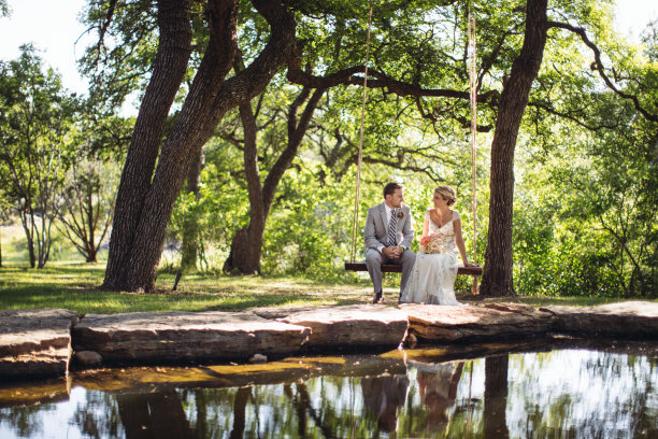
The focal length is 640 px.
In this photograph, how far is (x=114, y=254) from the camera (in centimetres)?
929

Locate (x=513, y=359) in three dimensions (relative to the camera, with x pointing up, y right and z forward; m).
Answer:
(-1.28, 1.68, 5.87)

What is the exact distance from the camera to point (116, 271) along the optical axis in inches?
363

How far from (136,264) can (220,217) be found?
773 centimetres

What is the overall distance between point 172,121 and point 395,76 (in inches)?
251

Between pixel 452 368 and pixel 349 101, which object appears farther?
pixel 349 101

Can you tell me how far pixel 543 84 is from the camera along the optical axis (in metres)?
12.5

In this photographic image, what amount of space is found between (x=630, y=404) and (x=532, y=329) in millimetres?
2877

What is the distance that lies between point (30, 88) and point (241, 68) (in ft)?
18.1

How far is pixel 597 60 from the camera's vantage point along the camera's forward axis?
11203mm

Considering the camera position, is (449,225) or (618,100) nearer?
(449,225)

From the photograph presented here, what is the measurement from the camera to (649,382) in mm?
5090

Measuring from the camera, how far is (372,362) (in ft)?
18.4

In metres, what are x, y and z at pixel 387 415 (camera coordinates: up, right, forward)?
(-1.20, 0.36, 3.93)

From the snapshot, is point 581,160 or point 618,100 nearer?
point 618,100

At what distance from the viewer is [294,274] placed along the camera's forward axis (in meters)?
16.0

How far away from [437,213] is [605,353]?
3037 mm

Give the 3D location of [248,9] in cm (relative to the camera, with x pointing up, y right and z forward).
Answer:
(426, -162, 1304)

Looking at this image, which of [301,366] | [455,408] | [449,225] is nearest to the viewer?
[455,408]

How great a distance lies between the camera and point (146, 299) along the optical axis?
800cm

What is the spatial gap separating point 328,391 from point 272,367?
0.89m

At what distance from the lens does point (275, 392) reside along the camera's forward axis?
14.6 ft

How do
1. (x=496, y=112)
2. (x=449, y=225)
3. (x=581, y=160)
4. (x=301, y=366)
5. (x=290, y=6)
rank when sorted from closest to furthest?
(x=301, y=366) → (x=449, y=225) → (x=290, y=6) → (x=496, y=112) → (x=581, y=160)
